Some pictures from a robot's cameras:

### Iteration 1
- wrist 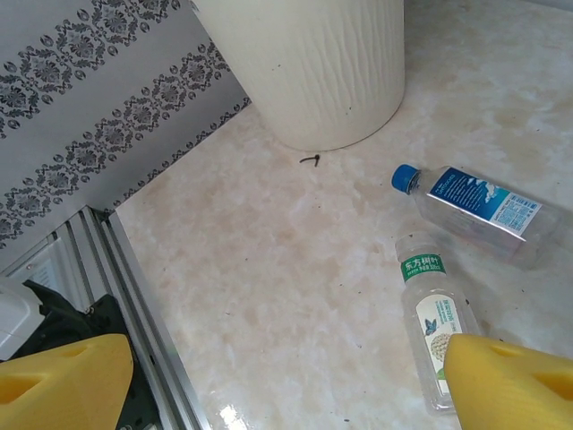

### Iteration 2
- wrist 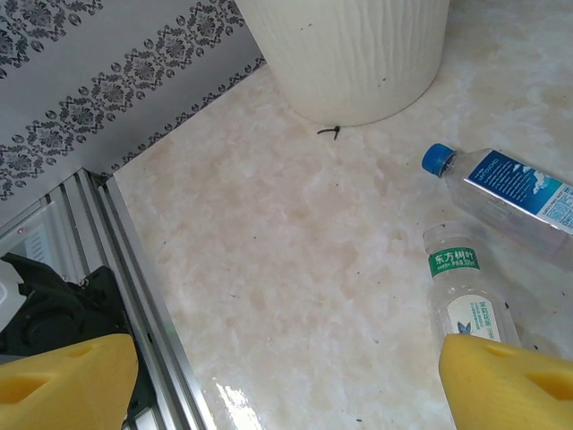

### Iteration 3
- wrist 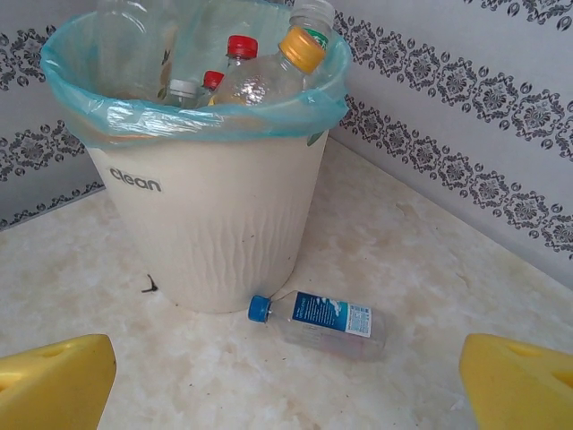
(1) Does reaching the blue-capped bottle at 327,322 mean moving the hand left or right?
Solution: Right
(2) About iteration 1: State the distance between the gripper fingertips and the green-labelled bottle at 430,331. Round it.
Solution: 24 centimetres
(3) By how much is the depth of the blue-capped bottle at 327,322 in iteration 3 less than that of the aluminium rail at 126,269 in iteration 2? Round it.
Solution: 8 centimetres
